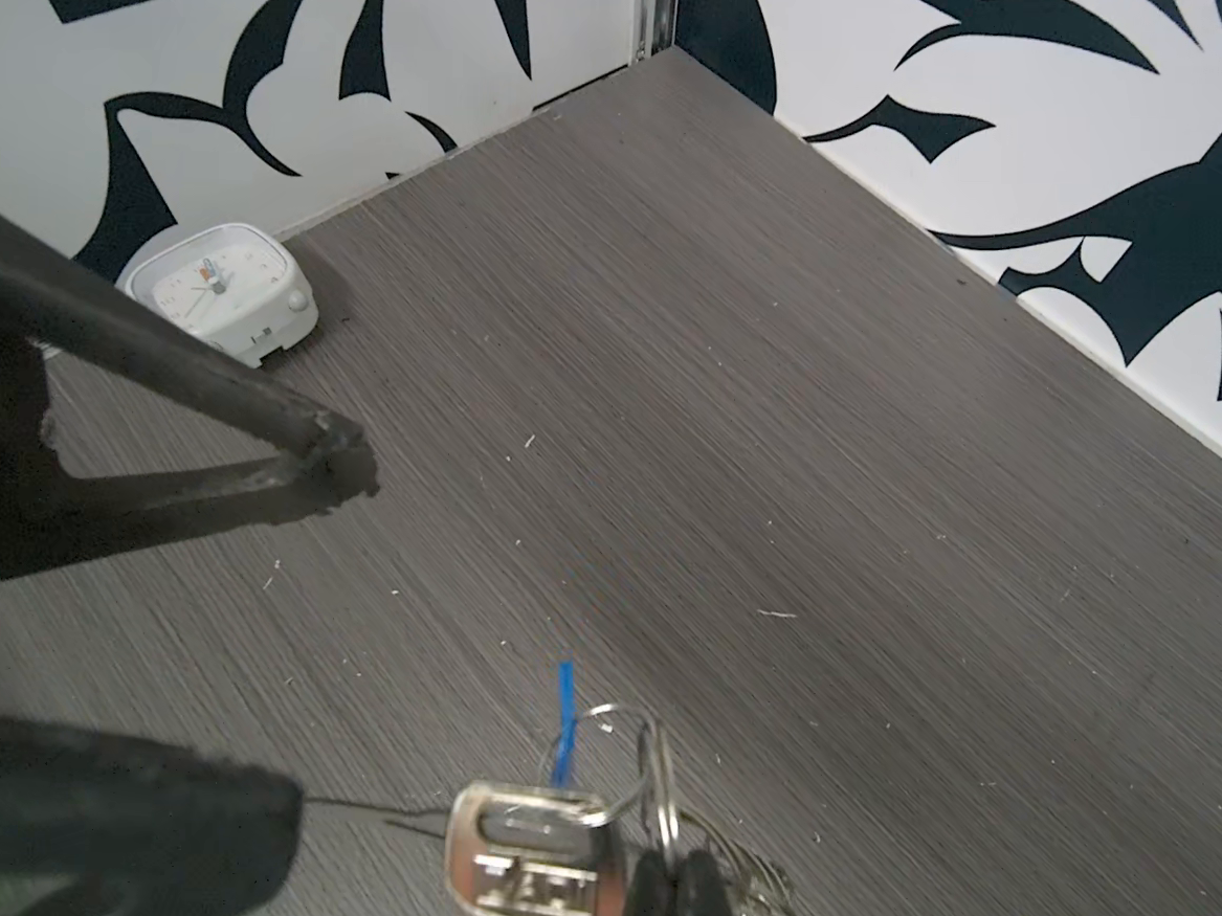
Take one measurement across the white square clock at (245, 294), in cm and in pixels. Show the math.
True span ≈ 10.3 cm
Edge pixels: (168, 247), (308, 333)
Apparent span = √((308 − 168)² + (333 − 247)²) = 164 px
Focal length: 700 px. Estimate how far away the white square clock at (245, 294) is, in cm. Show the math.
Distance from the camera = focal length × true span ÷ apparent span = 700 × 10.3 ÷ 164 = 44.0 cm
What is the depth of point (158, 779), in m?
0.07
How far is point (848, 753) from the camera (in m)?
0.38
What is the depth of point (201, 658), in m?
0.37
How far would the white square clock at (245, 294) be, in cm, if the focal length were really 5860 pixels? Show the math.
Distance from the camera = focal length × true span ÷ apparent span = 5860 × 10.3 ÷ 164 = 368.0 cm
